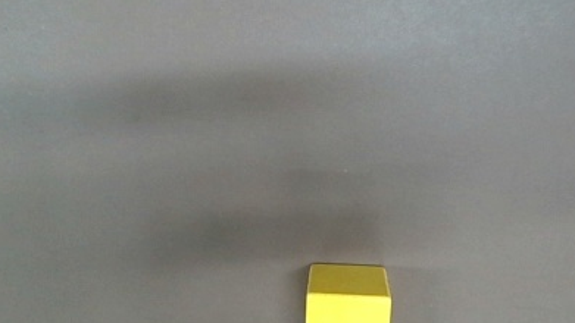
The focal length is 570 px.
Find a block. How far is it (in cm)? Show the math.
Pixel: (349, 317)
Endpoints: (305, 318), (391, 318)
Size in pixels = 391 - 305 = 86 px
Actual size ≈ 4.9 cm
Distance from the camera = focal length × actual size / size in pixels = 570 × 4.9 / 86 = 32.5 cm
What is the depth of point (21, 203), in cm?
36.4
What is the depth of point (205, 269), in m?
0.370
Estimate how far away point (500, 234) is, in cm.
36.1
